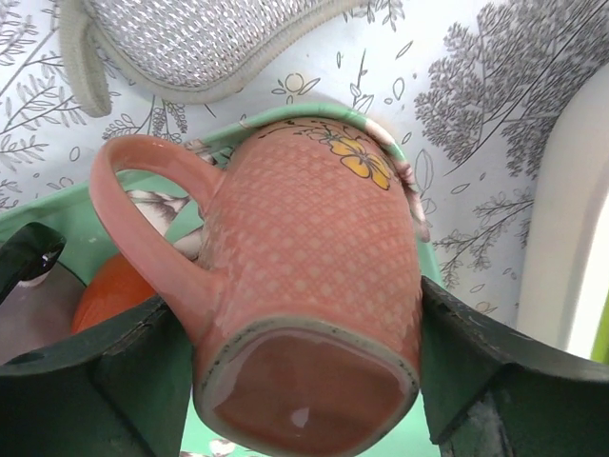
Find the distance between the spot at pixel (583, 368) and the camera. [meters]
0.066
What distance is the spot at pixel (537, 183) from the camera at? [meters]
0.191
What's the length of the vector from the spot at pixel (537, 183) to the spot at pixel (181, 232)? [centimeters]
17.4
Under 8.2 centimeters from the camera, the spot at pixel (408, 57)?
No
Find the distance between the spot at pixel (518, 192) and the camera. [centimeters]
19.4
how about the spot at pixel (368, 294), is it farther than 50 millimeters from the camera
Yes
